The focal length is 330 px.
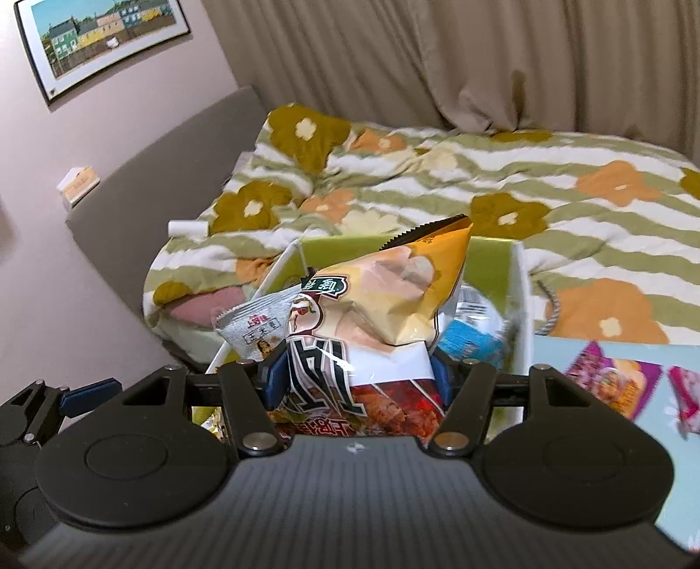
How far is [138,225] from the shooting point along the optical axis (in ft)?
3.077

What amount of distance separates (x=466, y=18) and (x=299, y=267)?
1.089 m

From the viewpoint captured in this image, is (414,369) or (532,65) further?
(532,65)

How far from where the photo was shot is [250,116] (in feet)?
4.404

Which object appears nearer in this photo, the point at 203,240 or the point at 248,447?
the point at 248,447

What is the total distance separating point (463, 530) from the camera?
1.39 inches

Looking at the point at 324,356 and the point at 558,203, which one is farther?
the point at 558,203

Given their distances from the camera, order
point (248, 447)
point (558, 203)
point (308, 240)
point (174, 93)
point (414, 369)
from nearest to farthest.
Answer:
1. point (248, 447)
2. point (414, 369)
3. point (308, 240)
4. point (558, 203)
5. point (174, 93)

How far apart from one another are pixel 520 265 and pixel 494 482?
0.242 metres

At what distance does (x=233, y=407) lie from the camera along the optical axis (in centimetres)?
6.9

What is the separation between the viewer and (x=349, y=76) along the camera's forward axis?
4.057 feet

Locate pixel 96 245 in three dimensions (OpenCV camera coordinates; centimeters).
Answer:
(-84.4, -8.6, 81.7)

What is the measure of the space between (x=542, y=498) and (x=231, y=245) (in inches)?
33.80

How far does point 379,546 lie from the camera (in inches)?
1.32

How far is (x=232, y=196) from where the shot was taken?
1.038 m

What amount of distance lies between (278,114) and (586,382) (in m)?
1.175

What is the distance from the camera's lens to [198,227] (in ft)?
3.002

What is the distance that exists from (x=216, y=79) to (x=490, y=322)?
1.585 metres

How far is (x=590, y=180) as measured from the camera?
2.359 feet

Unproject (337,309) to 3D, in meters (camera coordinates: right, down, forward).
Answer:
(-0.007, 0.014, 0.121)

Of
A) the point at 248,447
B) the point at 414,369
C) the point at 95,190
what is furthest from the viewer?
the point at 95,190

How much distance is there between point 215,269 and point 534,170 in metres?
0.936

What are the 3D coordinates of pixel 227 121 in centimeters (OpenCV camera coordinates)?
(-55.2, -65.6, 123.5)
